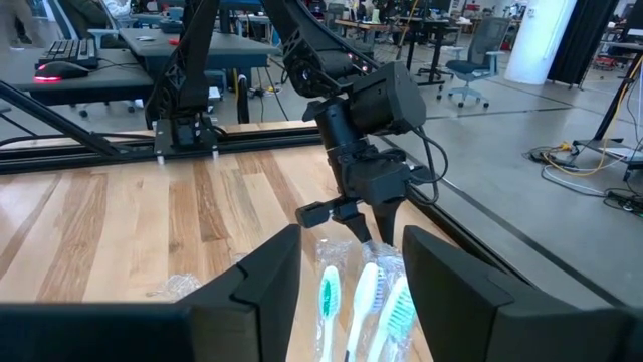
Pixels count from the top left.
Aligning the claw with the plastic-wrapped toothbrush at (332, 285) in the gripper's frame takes 0.004 m left and 0.075 m down.
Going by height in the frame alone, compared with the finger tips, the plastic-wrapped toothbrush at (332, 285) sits lower.
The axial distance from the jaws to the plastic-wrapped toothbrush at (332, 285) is 0.072 m.
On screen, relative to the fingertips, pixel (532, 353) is lower.
